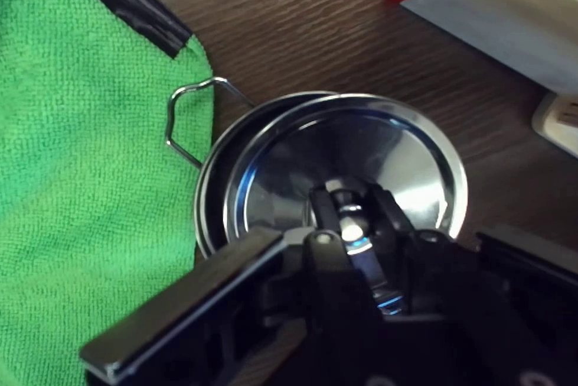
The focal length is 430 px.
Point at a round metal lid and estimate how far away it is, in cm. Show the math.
Pixel: (358, 135)
Endpoints: (234, 168), (461, 165)
Size in pixels = √((461 - 234)² + (168 - 165)²) = 227 px
Physical size ≈ 9.1 cm
Depth = focal length × physical size / size in pixels = 430 × 9.1 / 227 = 17.2 cm
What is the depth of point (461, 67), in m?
0.197
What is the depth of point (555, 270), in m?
0.108
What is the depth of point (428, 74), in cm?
19.7
